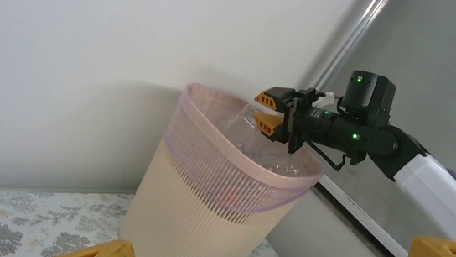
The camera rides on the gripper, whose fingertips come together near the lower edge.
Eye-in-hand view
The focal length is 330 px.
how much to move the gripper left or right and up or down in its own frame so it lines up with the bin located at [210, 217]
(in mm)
You'd move 83 mm left and 242 mm down.
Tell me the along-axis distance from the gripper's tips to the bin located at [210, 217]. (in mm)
306 mm or so.
